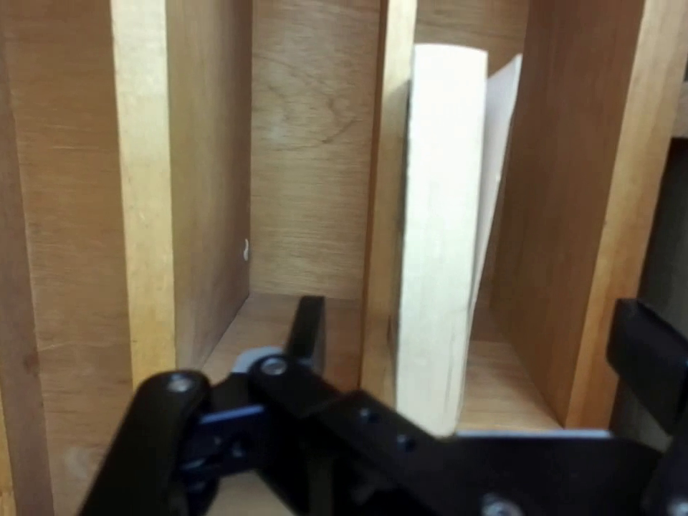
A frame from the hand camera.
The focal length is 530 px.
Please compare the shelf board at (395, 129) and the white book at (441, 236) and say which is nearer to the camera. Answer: The white book.
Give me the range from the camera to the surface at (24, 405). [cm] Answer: Approximately 34.7 centimetres.
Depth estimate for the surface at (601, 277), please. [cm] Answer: Approximately 19.5 centimetres.
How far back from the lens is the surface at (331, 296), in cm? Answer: Approximately 34.0 centimetres.
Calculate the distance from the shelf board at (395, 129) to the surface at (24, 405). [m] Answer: Approximately 0.309 metres.
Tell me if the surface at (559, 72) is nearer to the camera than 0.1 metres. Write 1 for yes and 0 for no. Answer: 0
